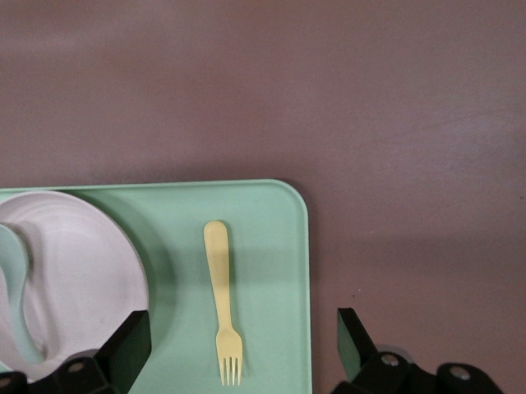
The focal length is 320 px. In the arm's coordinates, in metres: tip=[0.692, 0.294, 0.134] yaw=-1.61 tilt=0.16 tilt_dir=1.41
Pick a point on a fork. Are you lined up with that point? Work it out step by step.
Fork: pixel (223, 300)
Going straight down, the gripper lands at: (274, 248)
Offset right in the image ≈ -0.050 m
Offset up in the image ≈ -0.051 m
Image right, in the arm's axes = (cos(yaw), sin(yaw)) = (cos(-1.61), sin(-1.61)) = (-0.039, -0.999)
Image up, in the arm's axes = (-sin(yaw), cos(yaw)) = (0.999, -0.039)
Move = offset right × image right + offset up × image up = -0.050 × (-0.039, -0.999) + (-0.051) × (0.999, -0.039) = (-0.049, 0.052) m
New position = tip + move = (0.692, 0.294) + (-0.049, 0.052) = (0.643, 0.346) m
Distance to move = √((-0.049)² + 0.052²) = 0.071 m
Lined up (within 0.02 m)? 0.071 ≥ 0.02, so no
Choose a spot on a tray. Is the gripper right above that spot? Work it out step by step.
Tray: pixel (271, 247)
Going straight down, the gripper lands at: (274, 248)
Offset right in the image ≈ -0.003 m
Offset up in the image ≈ 0.001 m
Image right, in the arm's axes = (cos(yaw), sin(yaw)) = (cos(-1.61), sin(-1.61)) = (-0.039, -0.999)
Image up, in the arm's axes = (-sin(yaw), cos(yaw)) = (0.999, -0.039)
Move = offset right × image right + offset up × image up = -0.003 × (-0.039, -0.999) + 0.001 × (0.999, -0.039) = (0.001, 0.003) m
New position = tip + move = (0.692, 0.294) + (0.001, 0.003) = (0.693, 0.297) m
Distance to move = √(0.001² + 0.003²) = 0.003 m
Lined up (within 0.02 m)? 0.003 < 0.02, so yes
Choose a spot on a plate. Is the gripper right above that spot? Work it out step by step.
Plate: pixel (75, 272)
Going straight down, the gripper lands at: (274, 248)
Offset right in the image ≈ -0.204 m
Offset up in the image ≈ -0.028 m
Image right, in the arm's axes = (cos(yaw), sin(yaw)) = (cos(-1.61), sin(-1.61)) = (-0.039, -0.999)
Image up, in the arm's axes = (-sin(yaw), cos(yaw)) = (0.999, -0.039)
Move = offset right × image right + offset up × image up = -0.204 × (-0.039, -0.999) + (-0.028) × (0.999, -0.039) = (-0.020, 0.205) m
New position = tip + move = (0.692, 0.294) + (-0.020, 0.205) = (0.672, 0.499) m
Distance to move = √((-0.020)² + 0.205²) = 0.206 m
Lined up (within 0.02 m)? 0.206 ≥ 0.02, so no
